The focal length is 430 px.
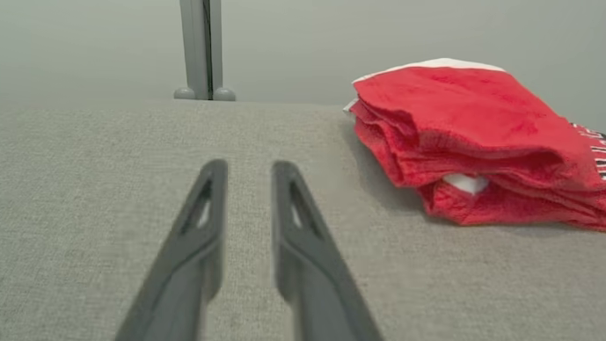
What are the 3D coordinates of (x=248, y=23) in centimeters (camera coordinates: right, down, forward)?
(-9.1, -24.2, 68.9)

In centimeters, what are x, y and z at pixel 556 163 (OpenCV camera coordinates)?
(15.4, -0.5, 28.1)

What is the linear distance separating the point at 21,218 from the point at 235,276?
154mm

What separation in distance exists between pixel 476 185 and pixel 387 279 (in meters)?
0.095

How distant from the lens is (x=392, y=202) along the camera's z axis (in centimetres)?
32.5

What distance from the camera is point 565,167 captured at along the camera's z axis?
0.913 feet

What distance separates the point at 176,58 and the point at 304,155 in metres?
0.446

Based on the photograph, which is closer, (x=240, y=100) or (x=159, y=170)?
(x=159, y=170)

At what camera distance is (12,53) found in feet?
2.293

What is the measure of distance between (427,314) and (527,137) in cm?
13.3

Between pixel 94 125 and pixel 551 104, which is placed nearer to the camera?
pixel 94 125

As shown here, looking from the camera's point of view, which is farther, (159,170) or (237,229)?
(159,170)

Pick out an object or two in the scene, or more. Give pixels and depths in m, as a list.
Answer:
- garment [485,146]: 0.279 m

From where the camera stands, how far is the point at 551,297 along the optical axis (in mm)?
271

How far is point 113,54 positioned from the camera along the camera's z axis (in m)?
0.706

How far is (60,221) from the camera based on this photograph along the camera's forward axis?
0.895 feet

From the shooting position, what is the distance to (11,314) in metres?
0.216

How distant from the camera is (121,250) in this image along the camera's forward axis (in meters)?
0.258
